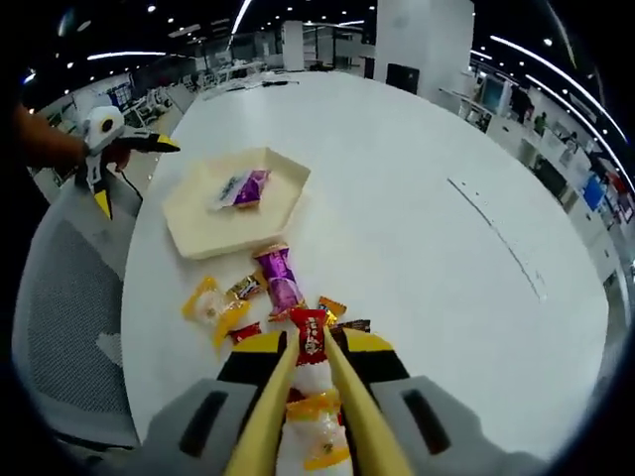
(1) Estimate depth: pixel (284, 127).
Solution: approximately 463 millimetres
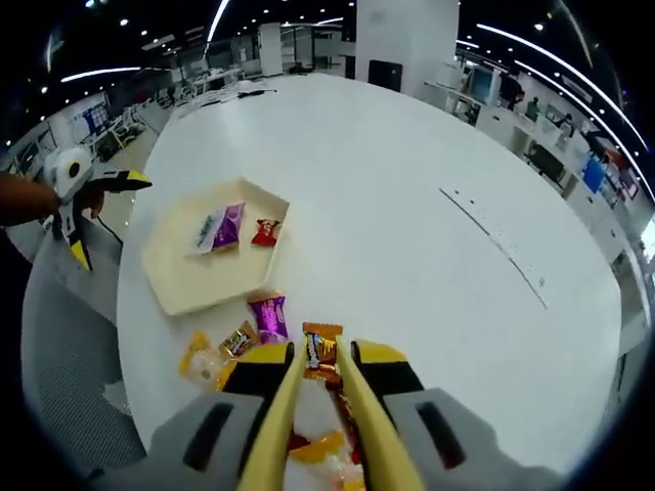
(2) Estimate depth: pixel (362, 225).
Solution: approximately 289 millimetres
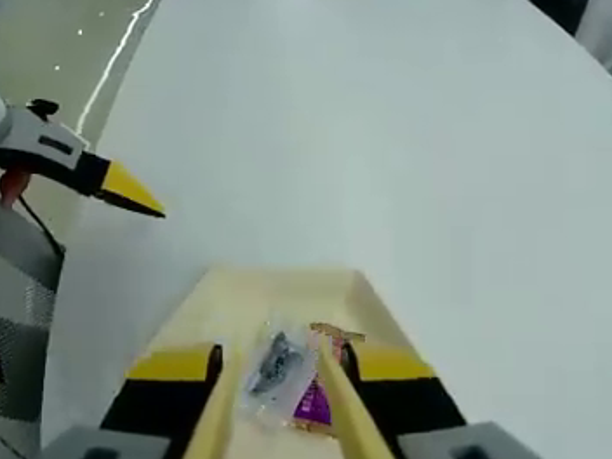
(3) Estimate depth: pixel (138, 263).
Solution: approximately 306 millimetres
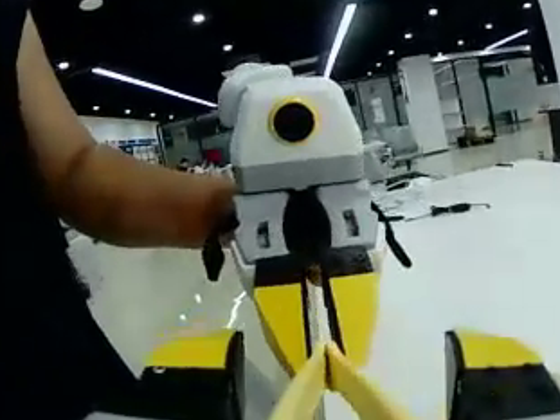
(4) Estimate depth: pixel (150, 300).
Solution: approximately 3543 millimetres
